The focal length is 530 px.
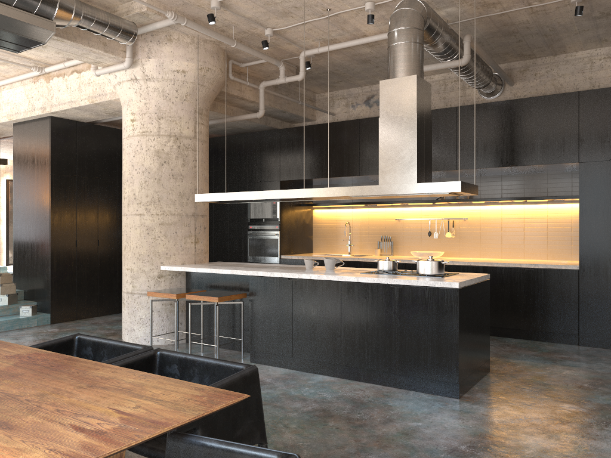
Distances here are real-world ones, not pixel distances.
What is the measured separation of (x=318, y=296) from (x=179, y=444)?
3312 mm

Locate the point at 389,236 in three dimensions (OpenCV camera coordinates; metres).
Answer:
(1.38, 0.12, 8.68)

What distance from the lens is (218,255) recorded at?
369 inches

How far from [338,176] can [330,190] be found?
2.90m

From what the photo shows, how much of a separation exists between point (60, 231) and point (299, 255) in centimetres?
364

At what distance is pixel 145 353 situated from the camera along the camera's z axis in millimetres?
2785

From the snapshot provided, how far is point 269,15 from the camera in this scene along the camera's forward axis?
5.98 m

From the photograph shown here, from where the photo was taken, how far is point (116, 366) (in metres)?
2.41

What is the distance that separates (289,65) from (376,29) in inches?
66.0

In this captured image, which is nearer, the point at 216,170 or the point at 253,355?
the point at 253,355

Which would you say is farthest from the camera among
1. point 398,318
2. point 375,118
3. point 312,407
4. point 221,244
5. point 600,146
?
point 221,244

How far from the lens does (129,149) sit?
6.43 m

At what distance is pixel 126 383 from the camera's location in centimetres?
214

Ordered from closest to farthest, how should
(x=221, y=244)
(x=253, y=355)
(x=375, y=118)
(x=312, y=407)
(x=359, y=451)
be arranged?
(x=359, y=451), (x=312, y=407), (x=253, y=355), (x=375, y=118), (x=221, y=244)

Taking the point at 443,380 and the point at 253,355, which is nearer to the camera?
the point at 443,380

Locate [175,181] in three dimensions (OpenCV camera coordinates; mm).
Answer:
(-1562, -571, 6368)

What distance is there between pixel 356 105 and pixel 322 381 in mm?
5535

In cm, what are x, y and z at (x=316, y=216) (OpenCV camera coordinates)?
(20, -23, 946)

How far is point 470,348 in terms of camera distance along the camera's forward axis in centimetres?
456

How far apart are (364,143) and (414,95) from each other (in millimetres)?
3017

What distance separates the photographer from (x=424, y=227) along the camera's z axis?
8.36m

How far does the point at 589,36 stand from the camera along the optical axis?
660cm

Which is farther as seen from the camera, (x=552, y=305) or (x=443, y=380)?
(x=552, y=305)
